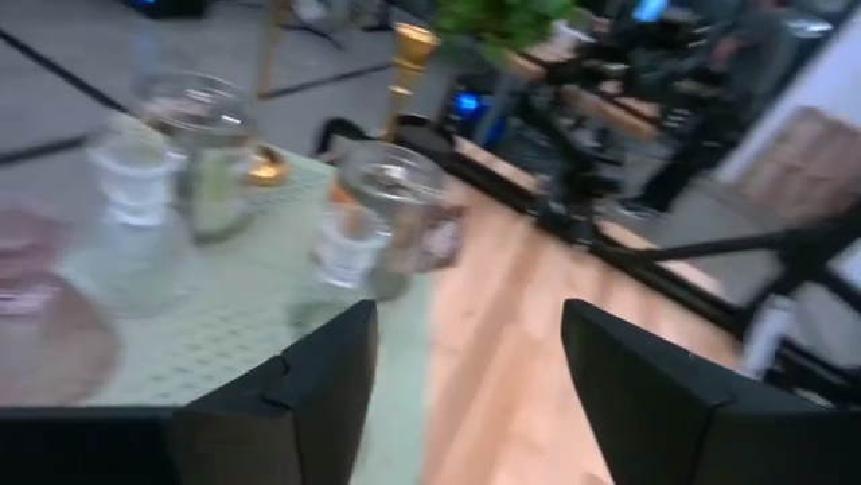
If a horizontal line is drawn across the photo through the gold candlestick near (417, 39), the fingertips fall below it.
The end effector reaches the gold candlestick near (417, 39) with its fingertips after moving 23 mm left, 88 mm up and 251 mm forward.
